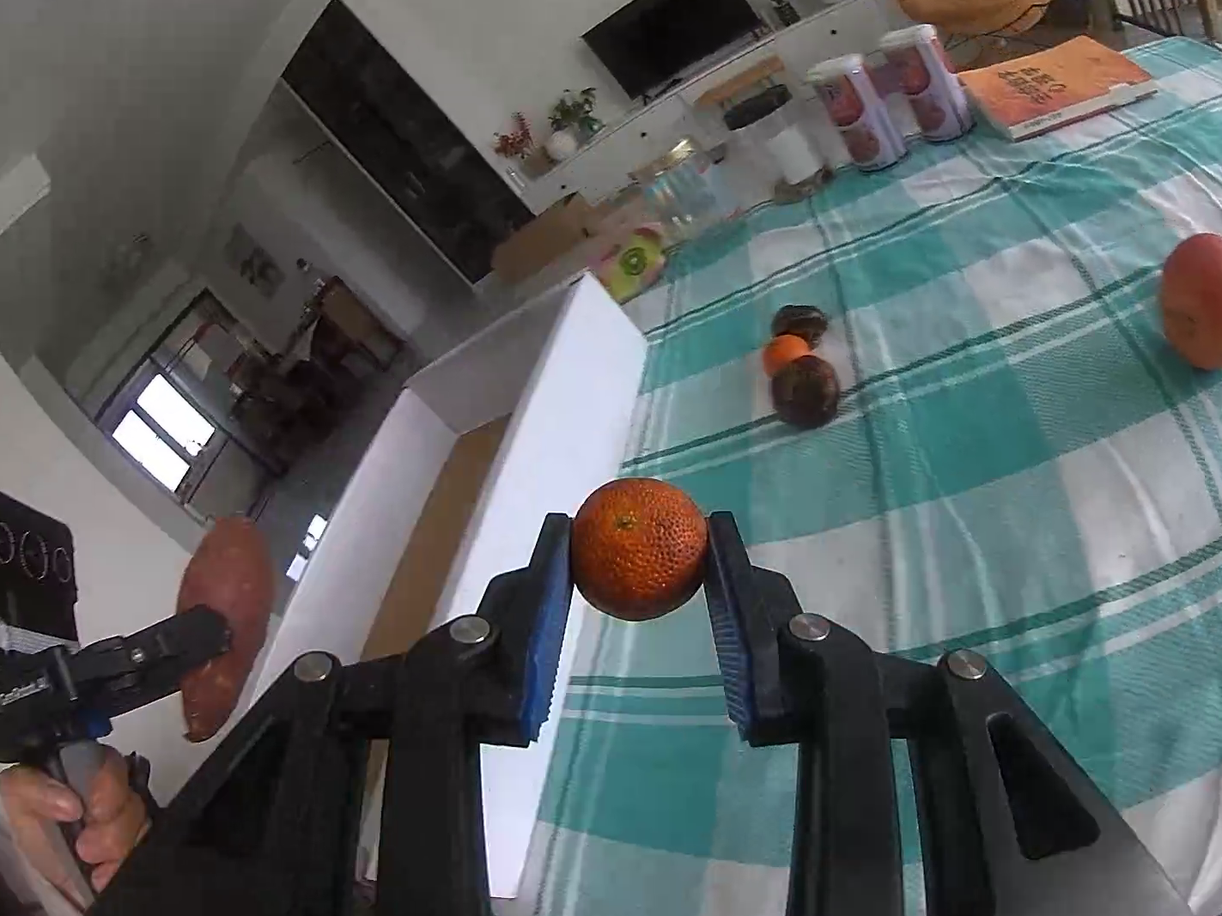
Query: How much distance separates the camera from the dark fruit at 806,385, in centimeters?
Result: Estimated at 32.0 cm.
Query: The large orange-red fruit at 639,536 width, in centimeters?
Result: 3.0 cm, roughly.
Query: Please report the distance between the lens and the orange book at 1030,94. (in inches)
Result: It's roughly 14.0 in from the lens.
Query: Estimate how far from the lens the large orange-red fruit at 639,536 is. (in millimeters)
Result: The large orange-red fruit at 639,536 sits about 110 mm away.
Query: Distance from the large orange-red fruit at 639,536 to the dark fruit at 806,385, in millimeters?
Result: 238 mm
